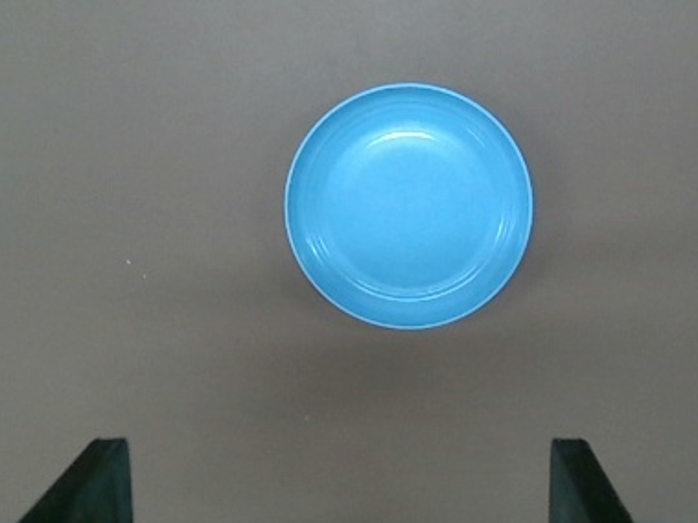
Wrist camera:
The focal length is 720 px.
How far do the arm's fingertips sit from the blue plate at (407, 205), in centimeters? Answer: 42.2
